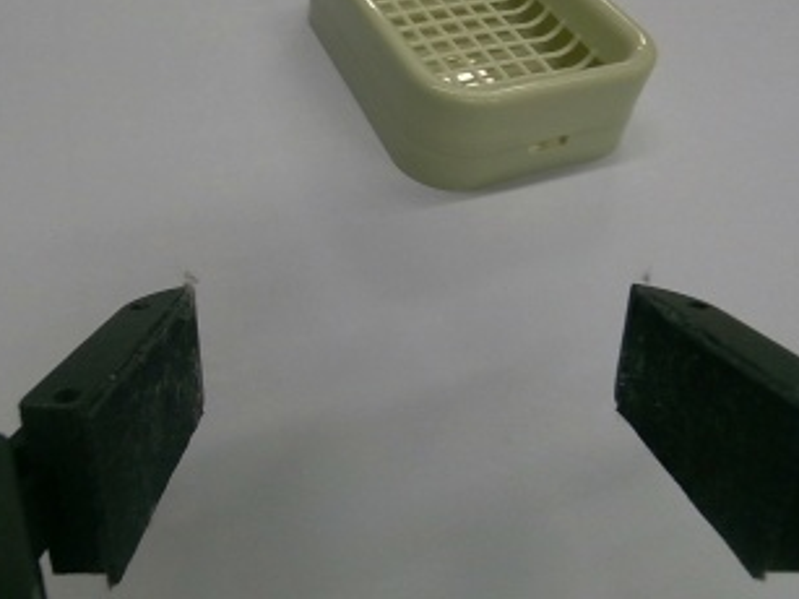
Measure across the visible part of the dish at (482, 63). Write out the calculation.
True size ≈ 9.9 cm
Opposite edges: (344, 82), (644, 82)
Size in the image = 644 - 344 = 300 px
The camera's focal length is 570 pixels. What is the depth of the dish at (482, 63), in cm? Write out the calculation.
Depth = focal length · true size / size in the image = 570 · 9.9 / 300 = 18.8 cm
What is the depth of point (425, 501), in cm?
12.4
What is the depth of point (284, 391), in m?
0.138
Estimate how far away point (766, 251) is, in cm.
17.3
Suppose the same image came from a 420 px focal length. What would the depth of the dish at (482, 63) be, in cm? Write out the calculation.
Depth = focal length · true size / size in the image = 420 · 9.9 / 300 = 13.9 cm
